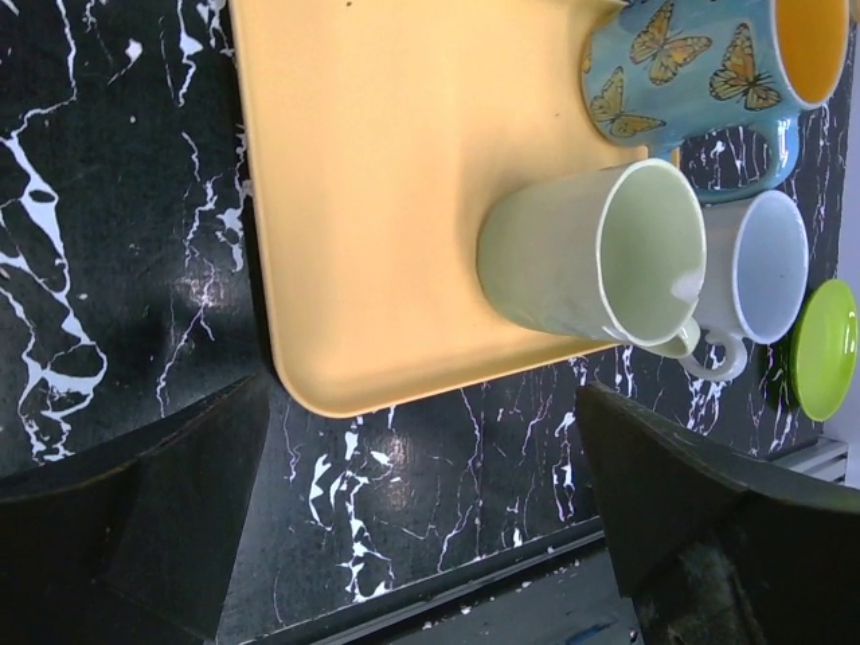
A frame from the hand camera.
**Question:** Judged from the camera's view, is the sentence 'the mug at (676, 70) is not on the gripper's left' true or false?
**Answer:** True.

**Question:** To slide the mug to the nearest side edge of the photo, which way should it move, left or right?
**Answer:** Right.

